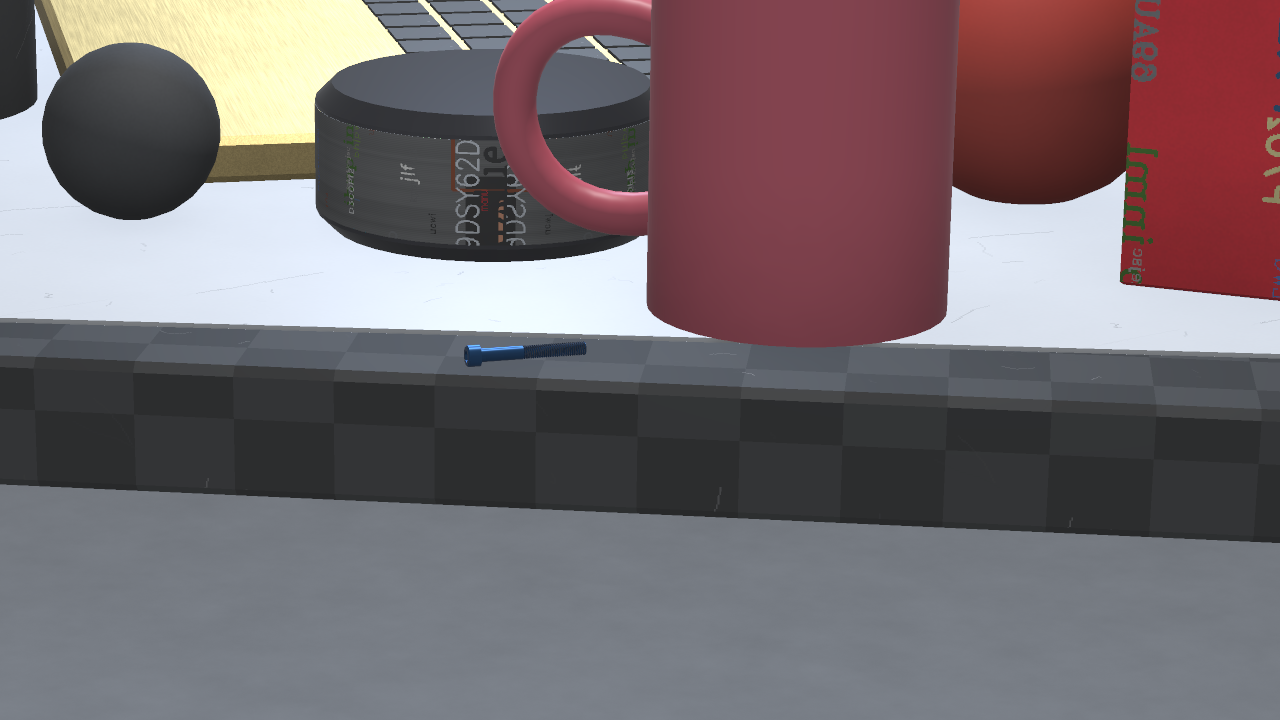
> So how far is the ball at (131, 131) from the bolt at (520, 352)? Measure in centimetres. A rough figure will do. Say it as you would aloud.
Fourteen centimetres.
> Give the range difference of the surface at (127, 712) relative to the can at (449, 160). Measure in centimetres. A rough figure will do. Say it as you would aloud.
One hundred fifty-seven centimetres.
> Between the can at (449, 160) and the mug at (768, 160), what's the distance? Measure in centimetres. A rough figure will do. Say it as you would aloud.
Ten centimetres.
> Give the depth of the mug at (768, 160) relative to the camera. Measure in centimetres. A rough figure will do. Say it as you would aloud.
Seventy-five centimetres.
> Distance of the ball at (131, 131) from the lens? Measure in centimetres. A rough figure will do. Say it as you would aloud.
Eighty-three centimetres.
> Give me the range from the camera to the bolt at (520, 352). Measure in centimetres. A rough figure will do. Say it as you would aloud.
Seventy-five centimetres.
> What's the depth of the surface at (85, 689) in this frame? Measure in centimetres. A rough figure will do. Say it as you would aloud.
Two hundred forty-two centimetres.
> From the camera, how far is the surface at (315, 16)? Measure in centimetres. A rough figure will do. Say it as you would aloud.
One hundred five centimetres.
